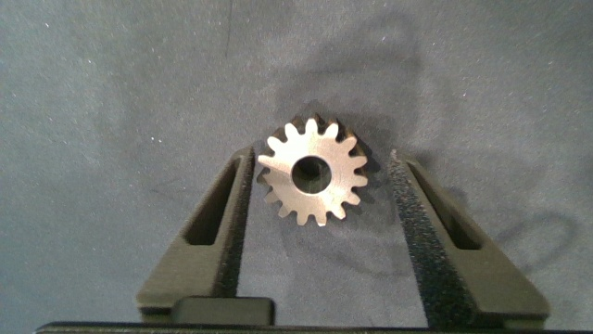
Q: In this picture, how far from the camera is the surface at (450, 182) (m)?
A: 0.135 m
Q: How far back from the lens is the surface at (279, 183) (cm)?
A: 11.9 cm
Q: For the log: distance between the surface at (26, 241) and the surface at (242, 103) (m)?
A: 0.144 m
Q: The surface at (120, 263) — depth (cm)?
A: 16.1 cm
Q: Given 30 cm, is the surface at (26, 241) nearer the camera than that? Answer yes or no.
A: yes
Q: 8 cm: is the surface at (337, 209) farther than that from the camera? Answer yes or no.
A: yes
